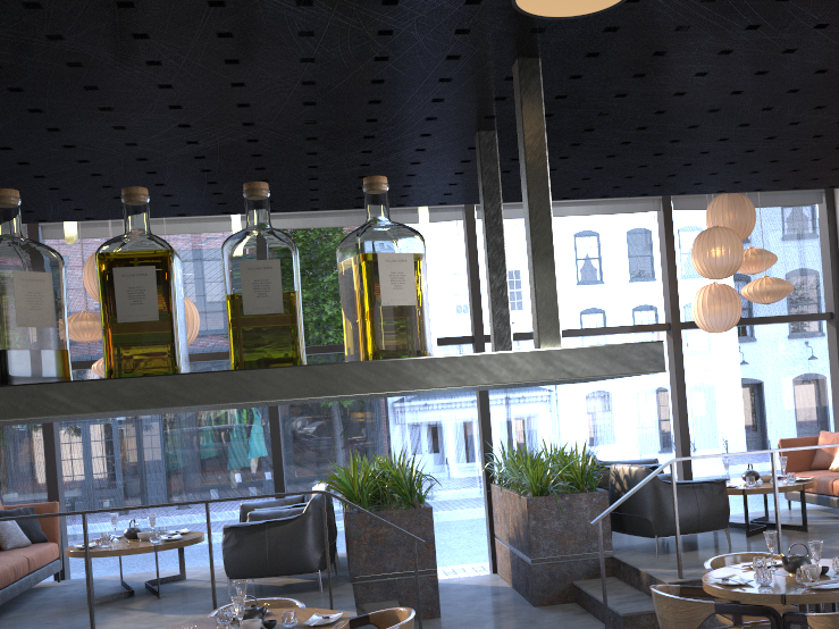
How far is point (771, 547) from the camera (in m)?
6.014
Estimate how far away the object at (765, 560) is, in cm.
618.5
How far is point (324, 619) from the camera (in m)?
5.476
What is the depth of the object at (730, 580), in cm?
571.7
